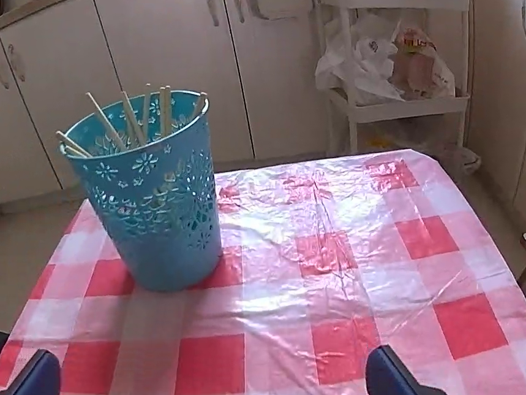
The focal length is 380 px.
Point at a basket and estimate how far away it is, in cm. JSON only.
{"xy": [150, 206], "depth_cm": 28.9}
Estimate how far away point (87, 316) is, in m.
0.358
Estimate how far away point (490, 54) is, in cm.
73.9
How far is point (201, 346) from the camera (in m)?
0.309
